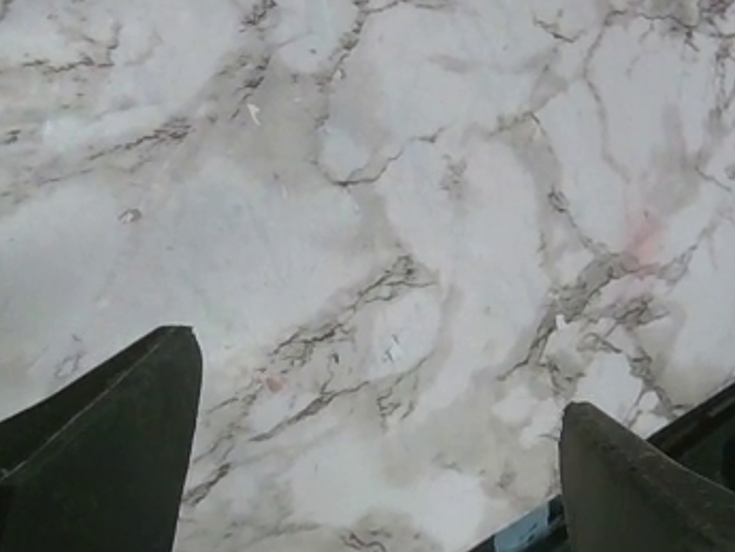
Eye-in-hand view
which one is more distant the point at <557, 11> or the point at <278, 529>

The point at <557, 11>

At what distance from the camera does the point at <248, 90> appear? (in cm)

25.7 centimetres

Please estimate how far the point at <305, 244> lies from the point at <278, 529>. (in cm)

9.1 centimetres

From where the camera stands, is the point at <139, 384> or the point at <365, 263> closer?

The point at <139, 384>

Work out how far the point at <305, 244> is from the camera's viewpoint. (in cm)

27.0 centimetres

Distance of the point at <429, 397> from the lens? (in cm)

30.5 centimetres

